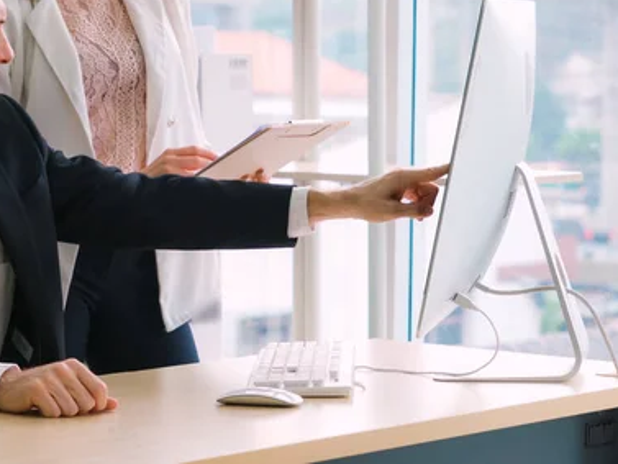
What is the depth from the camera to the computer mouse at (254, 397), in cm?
280.2
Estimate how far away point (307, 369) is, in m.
2.94
